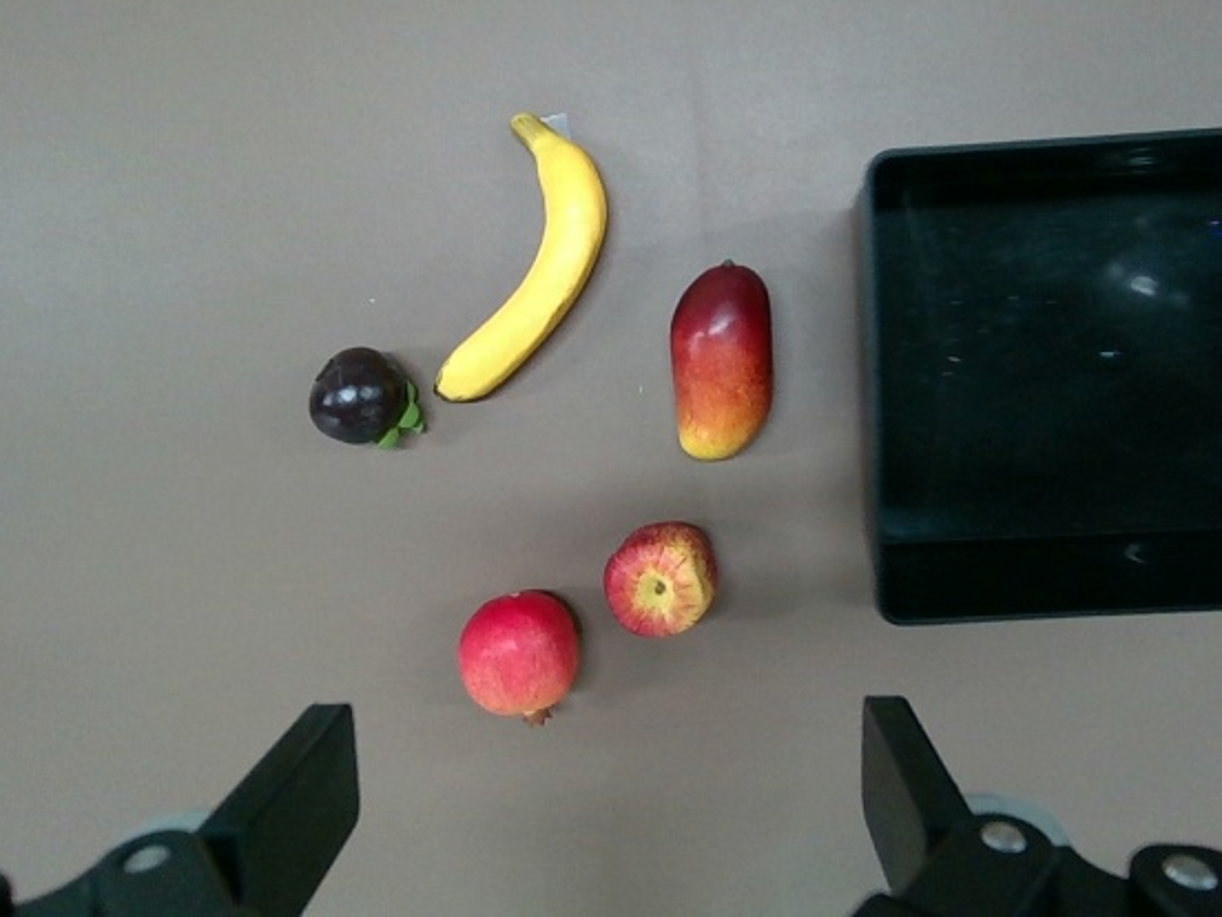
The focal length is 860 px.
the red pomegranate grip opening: 7.6cm
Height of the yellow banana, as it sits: 3.6cm
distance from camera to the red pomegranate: 53.8cm
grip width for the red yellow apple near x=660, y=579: 6.9cm
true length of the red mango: 11.8cm
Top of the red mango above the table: 5.6cm
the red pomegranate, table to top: 6.5cm
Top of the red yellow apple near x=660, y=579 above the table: 6.3cm
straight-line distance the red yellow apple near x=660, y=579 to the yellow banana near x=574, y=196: 24.1cm
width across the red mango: 6.1cm
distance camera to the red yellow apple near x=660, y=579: 52.5cm
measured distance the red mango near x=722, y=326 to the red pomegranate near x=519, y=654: 24.1cm
